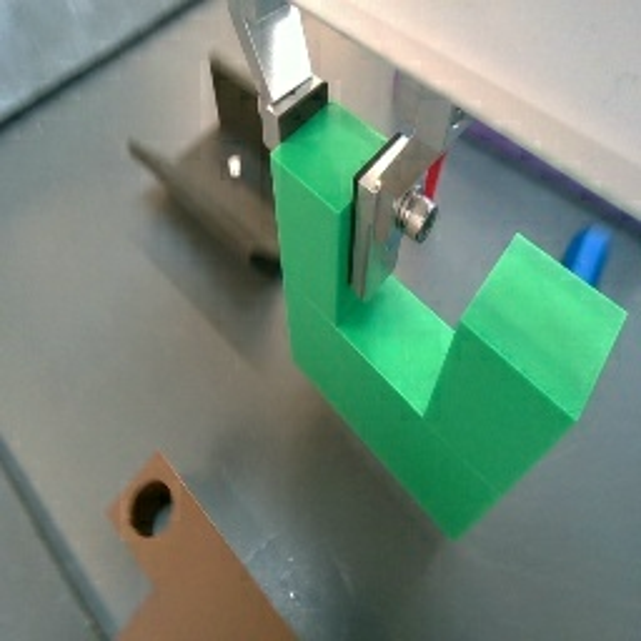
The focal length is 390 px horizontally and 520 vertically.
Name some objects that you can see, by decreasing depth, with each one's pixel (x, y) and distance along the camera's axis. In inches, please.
1. blue plastic object: [587, 254], 9.7 in
2. brown part with hole: [201, 589], 3.8 in

